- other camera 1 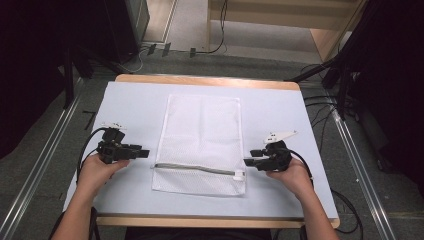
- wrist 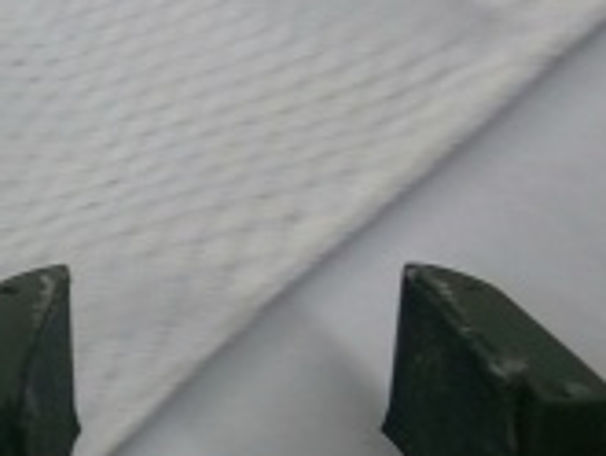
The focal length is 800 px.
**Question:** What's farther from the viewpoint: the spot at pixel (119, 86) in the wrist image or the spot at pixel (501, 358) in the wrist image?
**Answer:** The spot at pixel (119, 86) in the wrist image.

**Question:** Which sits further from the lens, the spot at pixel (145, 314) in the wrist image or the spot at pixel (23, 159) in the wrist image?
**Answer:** The spot at pixel (23, 159) in the wrist image.

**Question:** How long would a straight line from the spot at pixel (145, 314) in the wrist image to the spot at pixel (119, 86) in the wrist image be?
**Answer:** 55 mm.

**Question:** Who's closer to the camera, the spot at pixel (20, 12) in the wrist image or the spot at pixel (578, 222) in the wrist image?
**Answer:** The spot at pixel (578, 222) in the wrist image.

